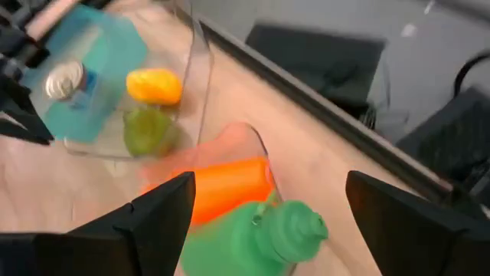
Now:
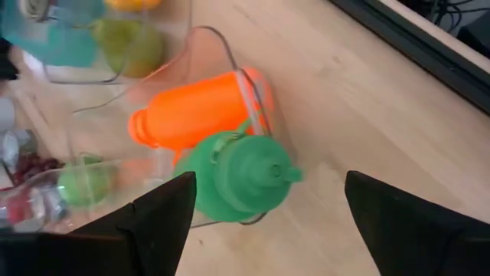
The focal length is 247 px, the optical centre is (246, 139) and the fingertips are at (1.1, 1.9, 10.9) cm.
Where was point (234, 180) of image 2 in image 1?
[288, 232]
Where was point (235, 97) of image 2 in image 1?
[259, 176]
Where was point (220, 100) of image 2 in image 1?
[246, 178]
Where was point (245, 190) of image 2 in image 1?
[296, 239]
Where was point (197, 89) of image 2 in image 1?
[219, 169]
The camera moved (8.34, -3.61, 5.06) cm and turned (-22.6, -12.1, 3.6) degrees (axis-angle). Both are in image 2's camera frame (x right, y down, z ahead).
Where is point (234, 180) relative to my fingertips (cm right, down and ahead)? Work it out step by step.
In image 1: (288, 232)
Lens distortion: small
With the camera's turn undone = (288, 232) rotated by (22.6, 12.1, -3.6) degrees = (343, 128)
Disparity in x = 343 - 234 = 109 px
Pixels from centre = 343 - 246 = 97 px
Depth = (focal length * move right - pixels from centre * move ahead) / disparity = (247 * 8.34 - 97 * 5.06) / 109 = (2059.98 - 490.82) / 109 = 1569.16 / 109 = 14.4 cm
Right of the camera = (x - centre x) * depth / focal length = (234 - 246) * 14.4 / 247 = -0.7 cm
Down from the camera = (y - centre y) * depth / focal length = (180 - 139) * 14.4 / 247 = 2.4 cm
From the fingertips = (right, down, depth) - fingertips = (-0.7, 2.4, 14.4) - (1.1, 1.9, 10.9) = (-1.8, 0.5, 3.5) cm
Would the fingertips close on that exact spot? no
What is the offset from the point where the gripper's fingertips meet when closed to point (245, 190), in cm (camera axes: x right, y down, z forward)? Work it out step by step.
In image 1: (296, 239)
Lens distortion: small
With the camera's turn undone = (296, 239) rotated by (22.6, 12.1, -3.6) degrees = (351, 134)
Disparity in x = 351 - 245 = 106 px
Pixels from centre = 351 - 246 = 105 px
Depth = (focal length * move right - pixels from centre * move ahead) / disparity = (247 * 8.34 - 105 * 5.06) / 106 = (2059.98 - 531.3) / 106 = 1528.68 / 106 = 14.4 cm
Right of the camera = (x - centre x) * depth / focal length = (245 - 246) * 14.4 / 247 = -0.1 cm
Down from the camera = (y - centre y) * depth / focal length = (190 - 139) * 14.4 / 247 = 3.0 cm
From the fingertips = (right, down, depth) - fingertips = (-0.1, 3.0, 14.4) - (1.1, 1.9, 10.9) = (-1.2, 1.1, 3.5) cm
Would the fingertips close on that exact spot? no
